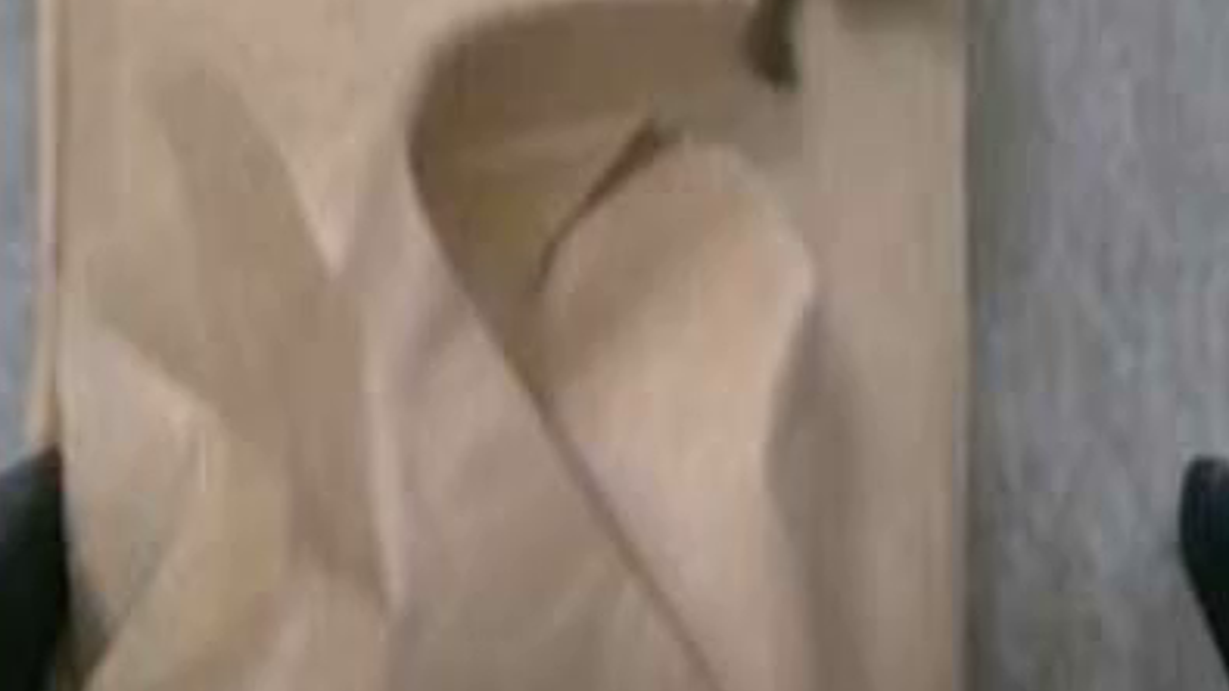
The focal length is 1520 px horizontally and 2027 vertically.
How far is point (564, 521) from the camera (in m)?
0.101
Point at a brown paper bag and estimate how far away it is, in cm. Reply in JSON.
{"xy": [505, 490], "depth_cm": 10.0}
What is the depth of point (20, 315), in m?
0.147
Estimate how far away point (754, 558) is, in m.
0.104
